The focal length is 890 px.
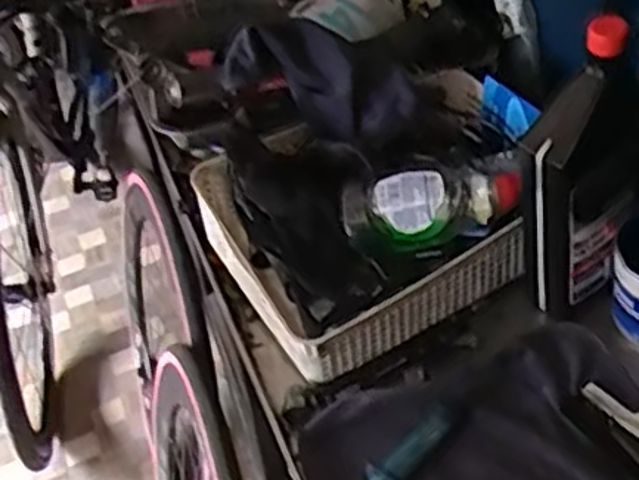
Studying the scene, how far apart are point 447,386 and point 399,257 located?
0.417ft

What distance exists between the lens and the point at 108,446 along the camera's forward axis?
1.862 meters

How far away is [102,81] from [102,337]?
979 millimetres

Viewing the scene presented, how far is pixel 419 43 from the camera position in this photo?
1.036m

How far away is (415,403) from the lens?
2.392ft

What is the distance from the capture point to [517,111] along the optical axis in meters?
0.896

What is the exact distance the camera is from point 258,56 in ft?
2.965

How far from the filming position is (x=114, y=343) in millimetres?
2064

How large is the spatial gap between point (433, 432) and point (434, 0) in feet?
1.753

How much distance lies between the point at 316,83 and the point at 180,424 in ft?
2.164

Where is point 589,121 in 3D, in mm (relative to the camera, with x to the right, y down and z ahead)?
(205, -90, 665)

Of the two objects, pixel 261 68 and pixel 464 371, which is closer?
pixel 464 371

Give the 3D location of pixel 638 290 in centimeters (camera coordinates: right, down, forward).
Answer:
(25.6, 4.0, 69.4)

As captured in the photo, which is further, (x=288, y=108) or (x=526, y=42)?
(x=526, y=42)

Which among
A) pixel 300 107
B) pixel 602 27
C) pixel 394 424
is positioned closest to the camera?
pixel 602 27

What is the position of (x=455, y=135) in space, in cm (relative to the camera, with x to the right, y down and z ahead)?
(13.2, -10.2, 86.2)

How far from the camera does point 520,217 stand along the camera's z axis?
30.36 inches

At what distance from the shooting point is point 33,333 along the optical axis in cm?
205.7

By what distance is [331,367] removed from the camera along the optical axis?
2.461ft

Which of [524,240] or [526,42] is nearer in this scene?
[524,240]

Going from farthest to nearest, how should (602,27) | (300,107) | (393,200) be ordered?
(300,107) → (393,200) → (602,27)

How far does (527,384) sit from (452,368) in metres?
0.067

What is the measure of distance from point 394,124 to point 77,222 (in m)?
1.737
